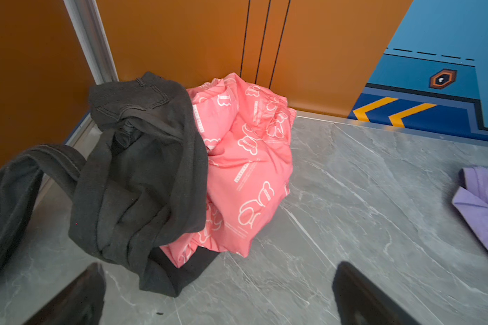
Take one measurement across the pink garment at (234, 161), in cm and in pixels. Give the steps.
Physical size: about 30.3 cm
Endpoints: (219, 251), (248, 83)
Size in the image = sqrt((248 - 219)^2 + (251 - 83)^2) = 170 px
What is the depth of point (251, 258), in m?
0.349
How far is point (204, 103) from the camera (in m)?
0.333
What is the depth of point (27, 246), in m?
0.344
